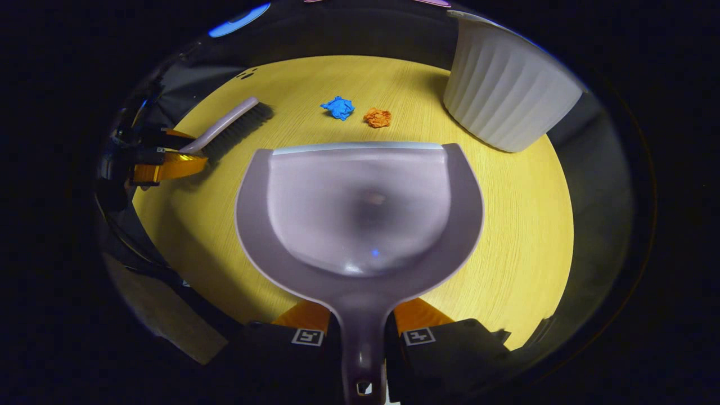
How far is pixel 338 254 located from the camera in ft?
0.493

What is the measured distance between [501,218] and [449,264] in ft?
0.499

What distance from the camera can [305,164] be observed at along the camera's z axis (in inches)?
6.59

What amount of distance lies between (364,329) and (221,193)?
275mm

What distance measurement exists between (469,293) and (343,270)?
0.154m

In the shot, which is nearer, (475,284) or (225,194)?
(475,284)

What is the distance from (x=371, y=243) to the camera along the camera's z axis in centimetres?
15.4

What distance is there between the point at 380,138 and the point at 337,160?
0.348 ft

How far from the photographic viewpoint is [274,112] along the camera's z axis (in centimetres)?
27.4

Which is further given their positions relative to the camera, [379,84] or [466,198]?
[379,84]

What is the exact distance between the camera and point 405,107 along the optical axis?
10.41 inches

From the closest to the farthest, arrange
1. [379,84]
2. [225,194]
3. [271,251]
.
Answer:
[271,251], [225,194], [379,84]

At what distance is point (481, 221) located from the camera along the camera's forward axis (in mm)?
116

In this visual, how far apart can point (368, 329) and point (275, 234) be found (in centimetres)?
12.0

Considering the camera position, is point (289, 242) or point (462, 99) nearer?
point (289, 242)

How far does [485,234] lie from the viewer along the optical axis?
18.5 cm

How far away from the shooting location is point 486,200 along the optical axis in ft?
0.658

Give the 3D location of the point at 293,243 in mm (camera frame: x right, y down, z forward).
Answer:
(-61, 37, 152)

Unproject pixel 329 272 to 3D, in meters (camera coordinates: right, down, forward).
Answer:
(-0.027, 0.063, 0.142)

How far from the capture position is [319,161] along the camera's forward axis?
167 millimetres

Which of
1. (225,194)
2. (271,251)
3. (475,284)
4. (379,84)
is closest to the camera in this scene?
(271,251)

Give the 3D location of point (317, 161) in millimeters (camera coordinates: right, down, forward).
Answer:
(-42, -50, 167)

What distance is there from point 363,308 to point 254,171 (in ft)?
0.525
